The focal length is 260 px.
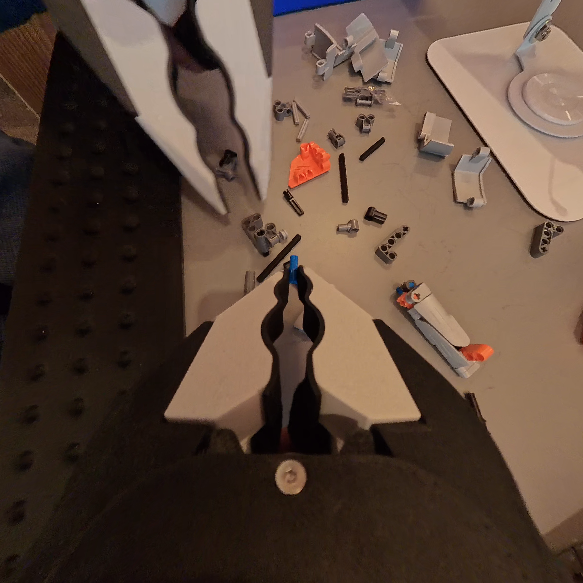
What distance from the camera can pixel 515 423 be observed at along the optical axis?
165 mm

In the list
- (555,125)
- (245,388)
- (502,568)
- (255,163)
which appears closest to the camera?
(502,568)

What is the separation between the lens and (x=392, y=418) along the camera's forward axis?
63 mm

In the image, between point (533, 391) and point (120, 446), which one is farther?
point (533, 391)

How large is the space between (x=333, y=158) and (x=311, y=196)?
4.4 centimetres

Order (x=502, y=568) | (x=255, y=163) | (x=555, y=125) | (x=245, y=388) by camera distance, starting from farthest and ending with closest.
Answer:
(x=555, y=125)
(x=255, y=163)
(x=245, y=388)
(x=502, y=568)

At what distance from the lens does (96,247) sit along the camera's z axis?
6.63 inches

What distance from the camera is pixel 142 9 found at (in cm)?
11.6

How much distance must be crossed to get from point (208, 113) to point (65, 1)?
0.442 ft

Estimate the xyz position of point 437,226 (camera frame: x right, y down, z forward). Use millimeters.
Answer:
(116, -53, 209)

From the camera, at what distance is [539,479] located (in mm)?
156

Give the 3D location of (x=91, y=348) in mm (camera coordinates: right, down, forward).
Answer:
(-113, 32, 149)

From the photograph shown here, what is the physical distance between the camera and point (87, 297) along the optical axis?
0.158 m

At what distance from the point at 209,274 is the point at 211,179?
0.210ft

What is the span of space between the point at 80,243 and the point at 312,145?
180mm

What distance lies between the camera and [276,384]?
7.4cm

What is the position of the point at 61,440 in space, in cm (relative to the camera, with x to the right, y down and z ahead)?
(-11.7, 7.6, 13.5)

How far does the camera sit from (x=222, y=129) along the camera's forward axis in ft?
0.756

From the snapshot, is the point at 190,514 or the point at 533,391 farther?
the point at 533,391

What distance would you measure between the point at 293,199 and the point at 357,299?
0.092 metres

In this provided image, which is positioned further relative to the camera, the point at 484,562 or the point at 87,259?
the point at 87,259

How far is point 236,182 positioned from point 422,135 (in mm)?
164

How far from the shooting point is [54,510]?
0.125 m
